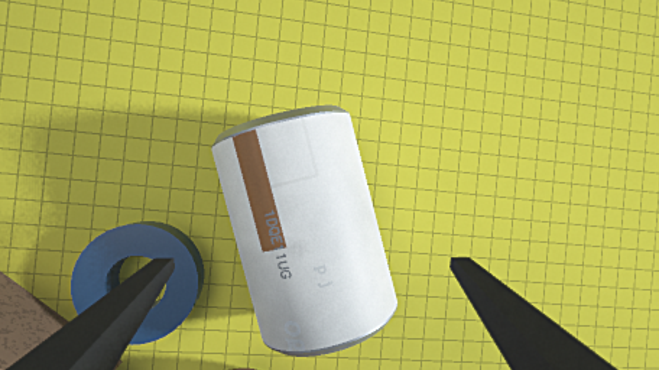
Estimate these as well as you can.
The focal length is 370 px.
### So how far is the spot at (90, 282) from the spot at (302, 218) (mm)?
130 mm.

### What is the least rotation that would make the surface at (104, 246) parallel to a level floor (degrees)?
0°.

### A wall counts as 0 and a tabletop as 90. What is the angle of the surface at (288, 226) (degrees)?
75°.

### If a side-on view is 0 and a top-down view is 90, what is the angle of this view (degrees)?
81°.

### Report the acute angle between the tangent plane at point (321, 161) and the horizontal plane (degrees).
19°.

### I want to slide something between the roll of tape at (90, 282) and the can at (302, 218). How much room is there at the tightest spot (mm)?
30 mm.

